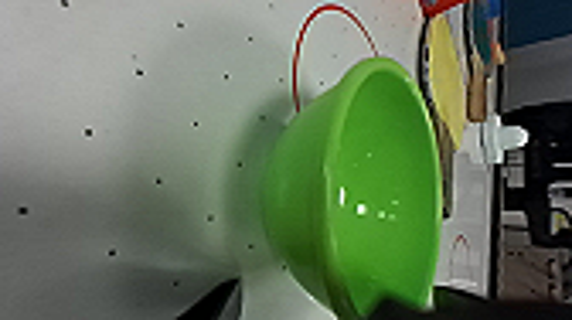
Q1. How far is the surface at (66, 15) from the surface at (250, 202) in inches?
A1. 3.5 inches

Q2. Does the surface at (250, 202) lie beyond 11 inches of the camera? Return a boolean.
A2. False

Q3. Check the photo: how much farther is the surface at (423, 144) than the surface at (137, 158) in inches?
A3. 2.4 inches

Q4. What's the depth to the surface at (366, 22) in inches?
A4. 9.1 inches

